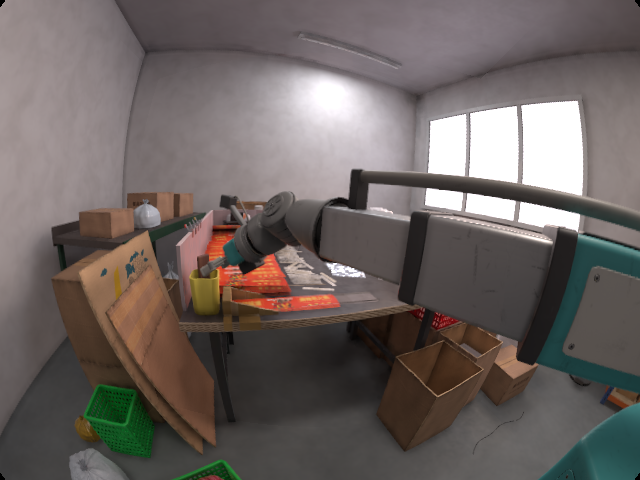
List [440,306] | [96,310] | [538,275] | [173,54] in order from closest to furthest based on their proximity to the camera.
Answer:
1. [538,275]
2. [440,306]
3. [96,310]
4. [173,54]

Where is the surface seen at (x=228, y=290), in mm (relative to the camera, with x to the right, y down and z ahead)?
(-210, 116, 511)

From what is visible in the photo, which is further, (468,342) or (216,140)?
(216,140)

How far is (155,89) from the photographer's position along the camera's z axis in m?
1.86

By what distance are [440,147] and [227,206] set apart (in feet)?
10.12

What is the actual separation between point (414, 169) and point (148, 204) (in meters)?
3.26

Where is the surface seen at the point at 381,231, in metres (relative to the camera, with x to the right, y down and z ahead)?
(0.056, -0.008, 0.212)

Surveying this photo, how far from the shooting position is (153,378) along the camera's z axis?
54.3cm

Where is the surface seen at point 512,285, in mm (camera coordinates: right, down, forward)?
(131, 31, 123)

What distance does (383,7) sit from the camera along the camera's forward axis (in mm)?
1256

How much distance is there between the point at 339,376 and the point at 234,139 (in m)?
2.44

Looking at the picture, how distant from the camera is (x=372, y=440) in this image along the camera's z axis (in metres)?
0.79

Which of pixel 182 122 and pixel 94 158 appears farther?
pixel 182 122

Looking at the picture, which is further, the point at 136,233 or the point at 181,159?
the point at 181,159

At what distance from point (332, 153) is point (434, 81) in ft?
5.71

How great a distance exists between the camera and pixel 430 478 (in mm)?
541

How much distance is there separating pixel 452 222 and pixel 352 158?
290.8 centimetres

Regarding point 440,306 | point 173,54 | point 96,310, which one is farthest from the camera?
point 173,54

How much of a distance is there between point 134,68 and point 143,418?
311.0 centimetres

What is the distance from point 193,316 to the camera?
440 mm

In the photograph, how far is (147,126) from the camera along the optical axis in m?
1.95

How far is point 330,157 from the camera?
9.076ft

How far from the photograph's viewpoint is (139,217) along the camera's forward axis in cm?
117.3
